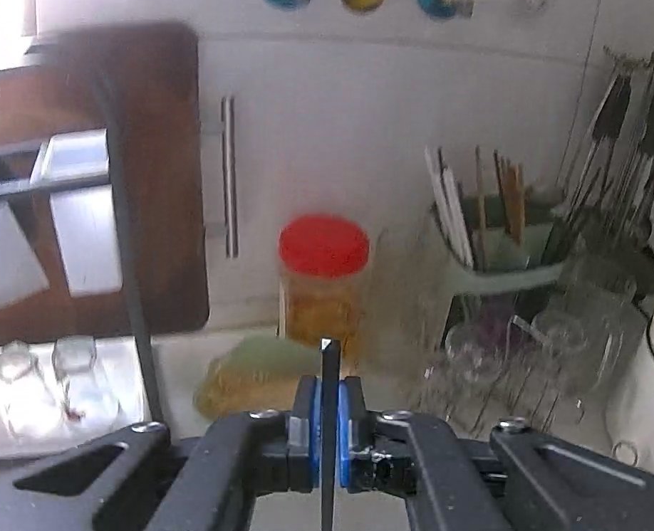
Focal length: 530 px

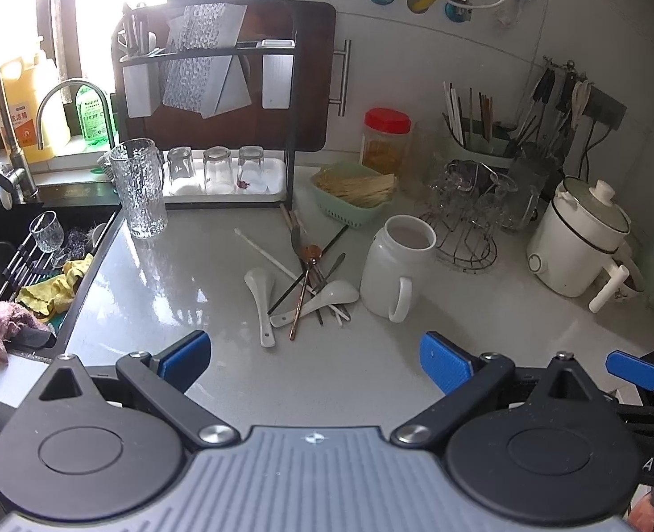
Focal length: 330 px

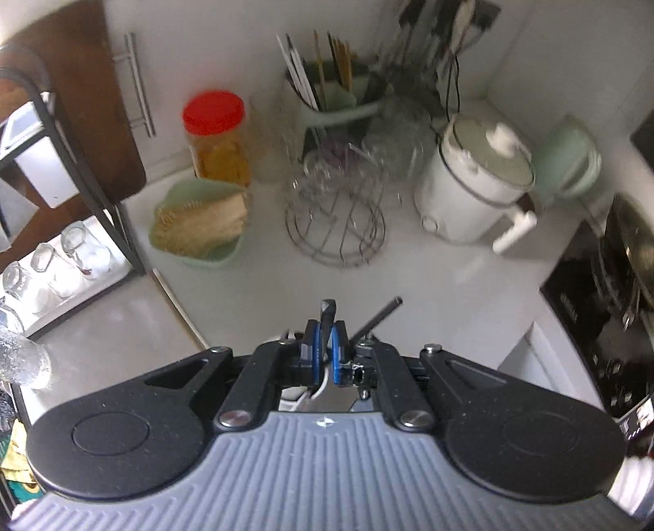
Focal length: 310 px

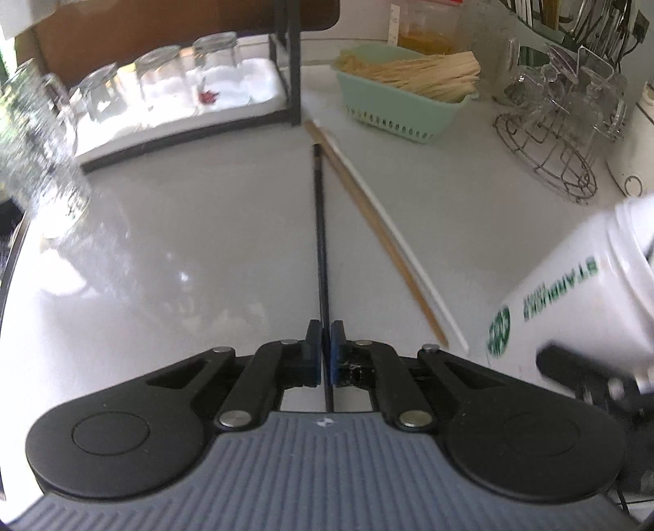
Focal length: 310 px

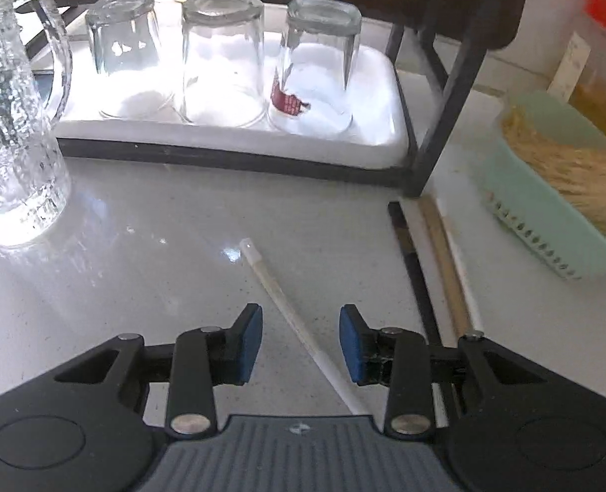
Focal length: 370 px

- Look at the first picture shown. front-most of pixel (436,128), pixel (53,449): Pixel (53,449)
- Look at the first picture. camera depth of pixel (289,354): 54.6 cm
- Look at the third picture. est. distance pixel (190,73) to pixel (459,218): 48.6 cm
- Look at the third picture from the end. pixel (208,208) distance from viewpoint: 40.0 cm
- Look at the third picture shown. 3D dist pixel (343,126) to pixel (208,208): 25.7 cm
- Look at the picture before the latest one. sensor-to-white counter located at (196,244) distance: 21.1 cm
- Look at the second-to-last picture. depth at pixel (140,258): 20.3 cm
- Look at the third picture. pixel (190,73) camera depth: 35.1 cm
